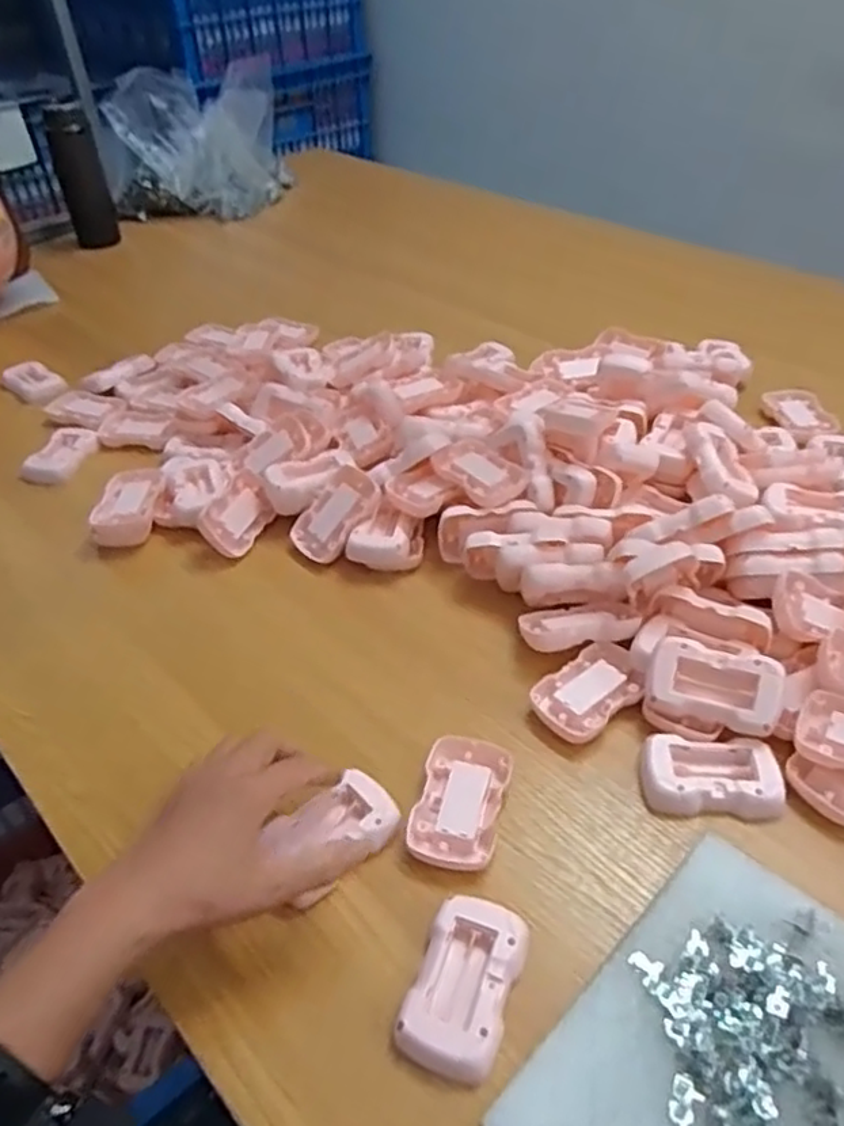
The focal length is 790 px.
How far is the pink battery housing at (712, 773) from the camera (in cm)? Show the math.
Edges: (639, 775), (785, 782)
True size ≈ 9.5 cm
Apparent size = √((785 - 639)² + (782 - 775)²) = 146 px
Distance = focal length · true size / apparent size = 790 · 9.5 / 146 = 51.4 cm
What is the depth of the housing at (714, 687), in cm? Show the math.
Edges: (646, 674), (783, 705)
True size ≈ 9.5 cm
Apparent size = √((783 - 646)² + (705 - 674)²) = 140 px
Distance = focal length · true size / apparent size = 790 · 9.5 / 140 = 53.6 cm
